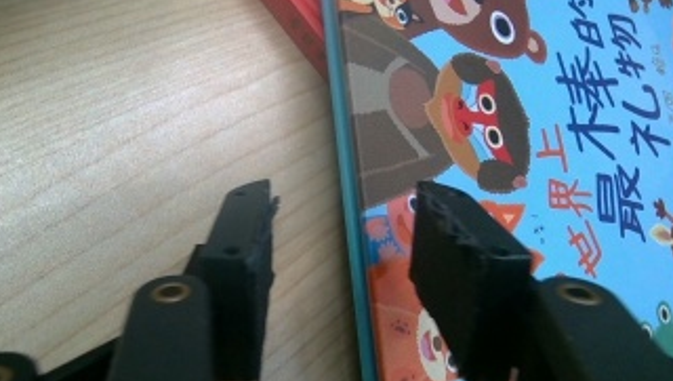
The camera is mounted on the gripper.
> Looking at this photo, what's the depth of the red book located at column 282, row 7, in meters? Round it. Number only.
0.13
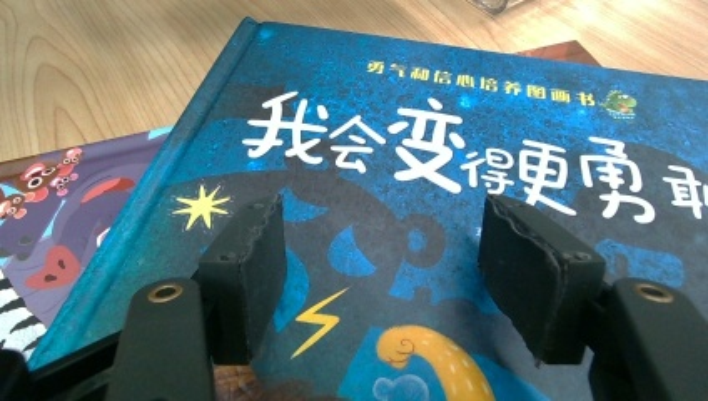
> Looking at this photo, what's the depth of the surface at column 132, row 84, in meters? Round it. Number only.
0.19
